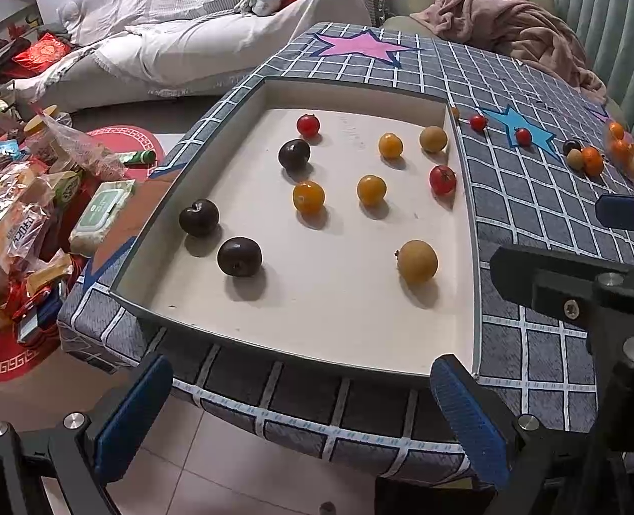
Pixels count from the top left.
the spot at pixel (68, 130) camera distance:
464 millimeters
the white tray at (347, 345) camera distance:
173 millimeters
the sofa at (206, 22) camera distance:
976 millimeters
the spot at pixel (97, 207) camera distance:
431 millimeters
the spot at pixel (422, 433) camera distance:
142 millimeters
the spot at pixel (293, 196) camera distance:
218 millimeters
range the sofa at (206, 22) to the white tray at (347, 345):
1400 millimeters
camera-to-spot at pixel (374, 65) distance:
415 millimeters
